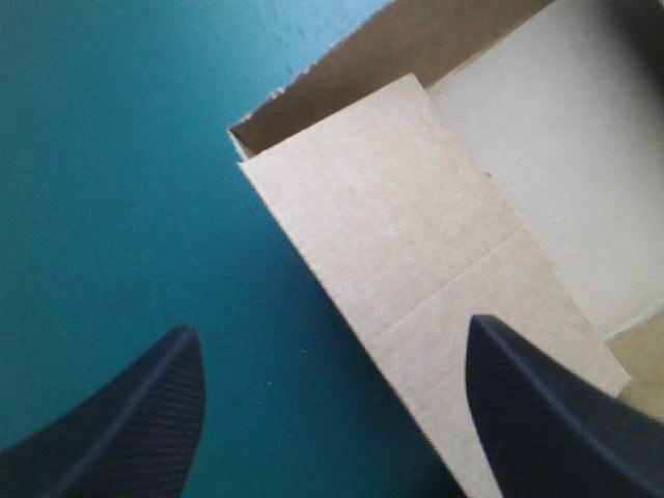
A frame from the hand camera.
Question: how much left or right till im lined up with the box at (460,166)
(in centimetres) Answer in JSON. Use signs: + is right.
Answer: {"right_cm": 6.1}

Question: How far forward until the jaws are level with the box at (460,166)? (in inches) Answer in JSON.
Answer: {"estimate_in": 5.1}

